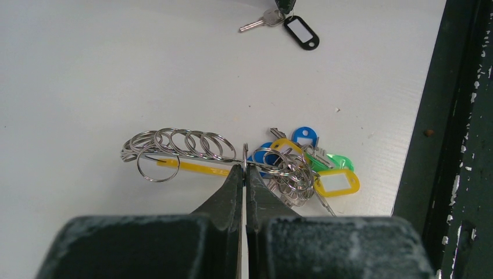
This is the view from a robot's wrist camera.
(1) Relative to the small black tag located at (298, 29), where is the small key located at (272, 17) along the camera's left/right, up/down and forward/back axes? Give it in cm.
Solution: 2.7 to the left, then 1.7 up, then 0.8 forward
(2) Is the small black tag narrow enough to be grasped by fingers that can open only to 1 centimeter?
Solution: Nope
